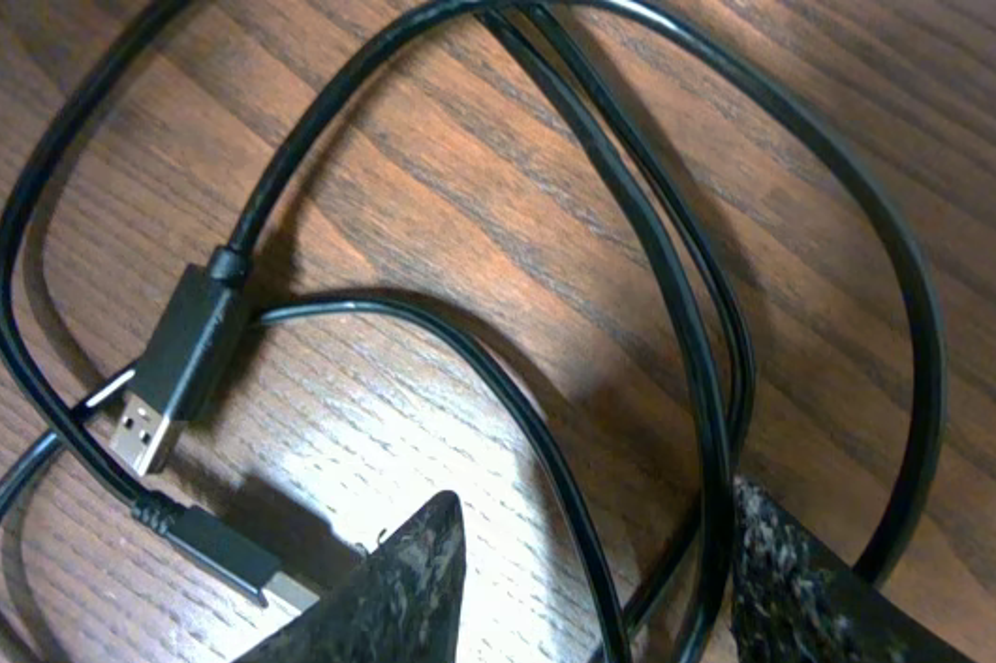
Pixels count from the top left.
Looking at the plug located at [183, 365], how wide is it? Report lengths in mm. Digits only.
15
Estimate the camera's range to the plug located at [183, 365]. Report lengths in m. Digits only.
0.117
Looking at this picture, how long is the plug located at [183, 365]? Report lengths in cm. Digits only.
4.8
